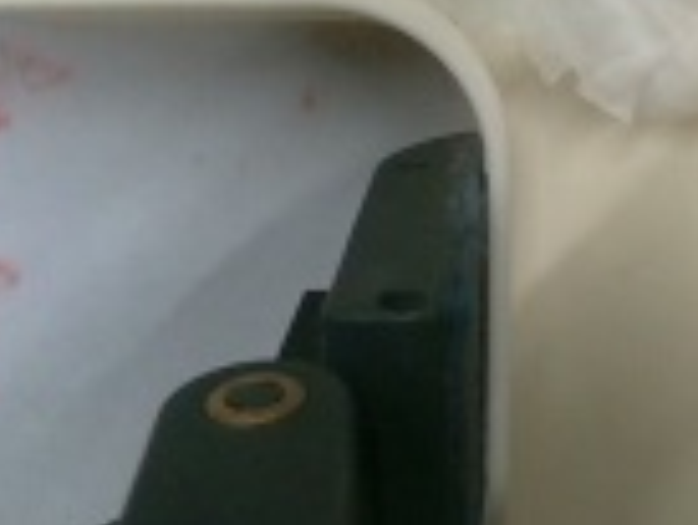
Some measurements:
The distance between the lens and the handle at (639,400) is 94 mm.
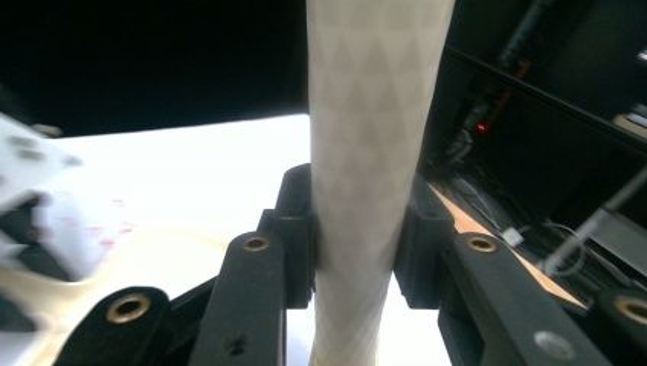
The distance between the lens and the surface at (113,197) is 314 mm.
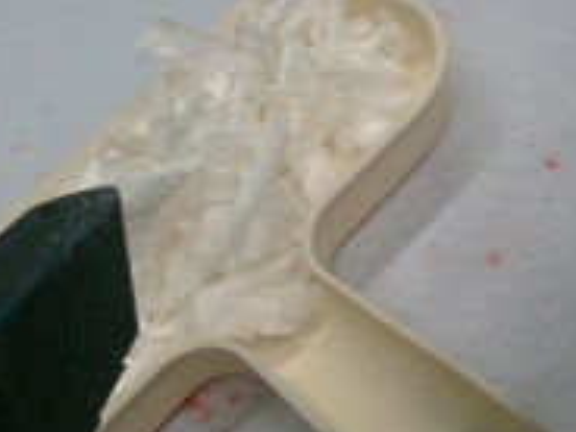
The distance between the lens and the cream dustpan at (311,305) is 159 mm.
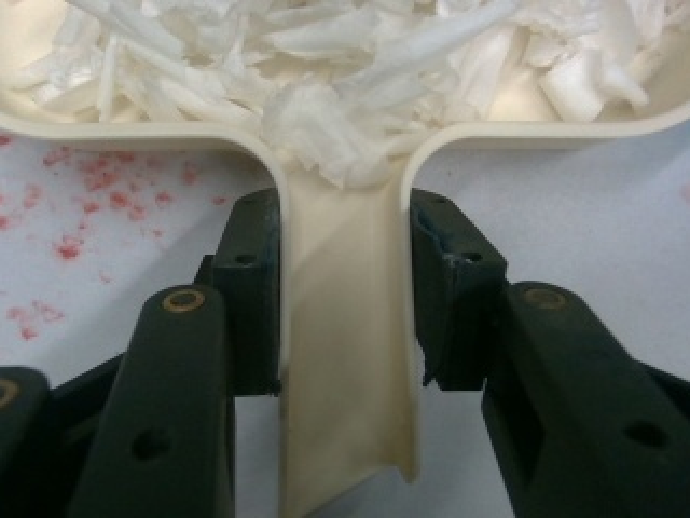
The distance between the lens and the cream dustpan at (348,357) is 94 mm.
